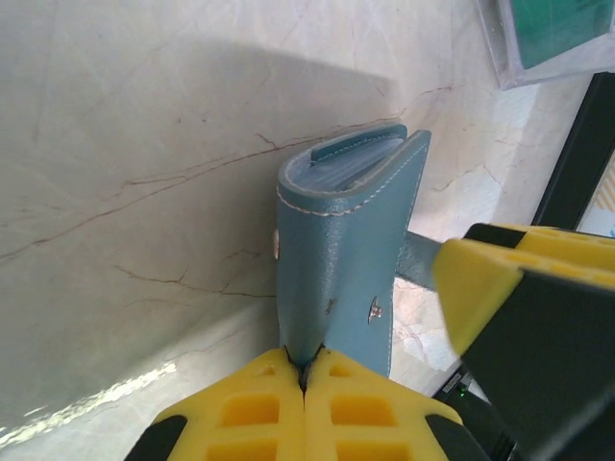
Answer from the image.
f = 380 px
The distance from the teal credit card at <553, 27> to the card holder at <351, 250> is 14.9 cm.
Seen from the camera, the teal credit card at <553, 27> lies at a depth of 15.7 cm.
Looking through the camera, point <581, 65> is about 17.2 cm away.
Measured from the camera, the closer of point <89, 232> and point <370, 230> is point <89, 232>.
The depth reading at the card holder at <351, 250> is 8.5 cm.
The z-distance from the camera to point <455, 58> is 14.5 cm.
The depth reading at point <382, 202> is 9.4 cm.
